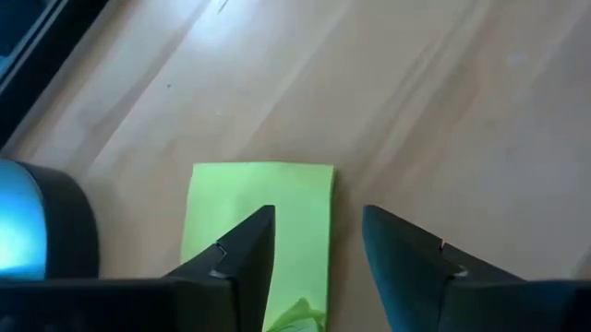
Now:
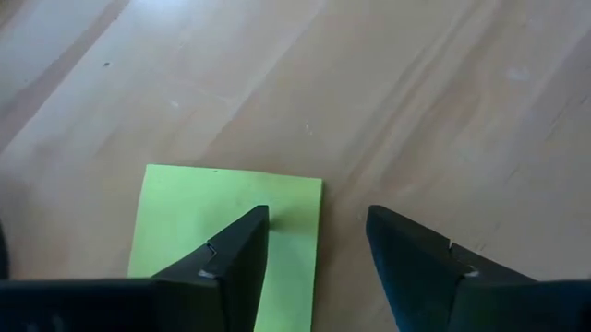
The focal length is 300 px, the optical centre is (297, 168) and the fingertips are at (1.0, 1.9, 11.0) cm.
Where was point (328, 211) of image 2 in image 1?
[345, 192]
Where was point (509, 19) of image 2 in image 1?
[502, 13]
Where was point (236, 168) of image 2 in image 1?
[267, 160]
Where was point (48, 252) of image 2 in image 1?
[126, 241]
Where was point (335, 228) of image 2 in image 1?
[352, 207]
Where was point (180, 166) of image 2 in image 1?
[221, 163]
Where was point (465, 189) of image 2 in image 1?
[466, 170]
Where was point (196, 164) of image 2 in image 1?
[235, 159]
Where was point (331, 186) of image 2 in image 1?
[345, 171]
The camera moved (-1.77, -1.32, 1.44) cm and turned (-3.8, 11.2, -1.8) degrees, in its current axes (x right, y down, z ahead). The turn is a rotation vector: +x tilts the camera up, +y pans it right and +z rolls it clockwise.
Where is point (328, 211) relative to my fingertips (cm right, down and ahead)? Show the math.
Match in image 1: (345, 192)
Lens distortion: small
Without the rotation = (345, 192) rotated by (3.8, -11.2, 1.8) degrees = (285, 172)
Shift in x = 285 − 328 = -43 px
Pixels from centre = 285 − 297 = -12 px
Depth = (focal length × move right − pixels from centre × move ahead) / shift = (300 × (-1.77) − (-12) × 1.44) / (-43) = (-531 − (-17.28)) / (-43) = -513.72 / (-43) = 11.9 cm
Right of the camera = (x − centre x) × depth / focal length = (328 − 297) × 11.9 / 300 = 1.2 cm
Down from the camera = (y − centre y) × depth / focal length = (211 − 168) × 11.9 / 300 = 1.7 cm
Offset = (right, down, depth) − fingertips = (1.2, 1.7, 11.9) − (1.0, 1.9, 11.0) = (0.2, -0.2, 0.9) cm
Would the fingertips close on that exact spot? maybe
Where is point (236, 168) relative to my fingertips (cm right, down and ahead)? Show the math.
Match in image 1: (267, 160)
Lens distortion: small
Without the rotation = (267, 160) rotated by (3.8, -11.2, 1.8) degrees = (206, 137)
Shift in y = 137 − 168 = -31 px
Pixels from centre = 137 − 168 = -31 px
Depth = (focal length × move down − pixels from centre × move ahead) / shift = (300 × (-1.32) − (-31) × 1.44) / (-31) = (-396 − (-44.64)) / (-31) = -351.36 / (-31) = 11.3 cm
Right of the camera = (x − centre x) × depth / focal length = (236 − 297) × 11.3 / 300 = -2.3 cm
Down from the camera = (y − centre y) × depth / focal length = (168 − 168) × 11.3 / 300 = 0.0 cm
Offset = (right, down, depth) − fingertips = (-2.3, 0.0, 11.3) − (1.0, 1.9, 11.0) = (-3.3, -1.9, 0.3) cm
Would the fingertips close on that exact spot? maybe
